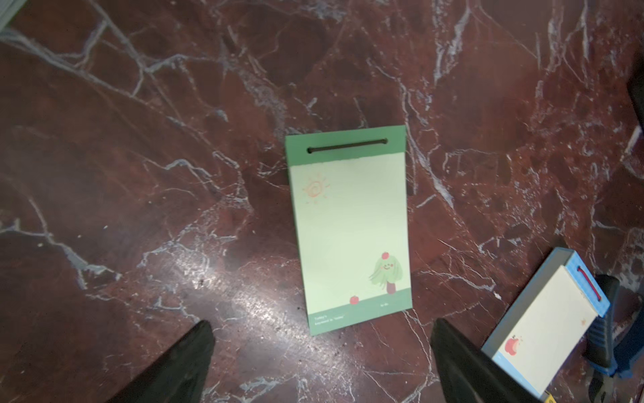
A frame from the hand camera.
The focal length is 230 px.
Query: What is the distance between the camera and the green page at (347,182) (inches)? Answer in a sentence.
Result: I'd estimate 6.6 in.
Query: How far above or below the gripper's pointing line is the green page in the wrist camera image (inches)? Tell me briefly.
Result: Just 0.9 in up.
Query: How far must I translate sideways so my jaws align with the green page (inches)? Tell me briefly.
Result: For the green page: 0.8 in right.
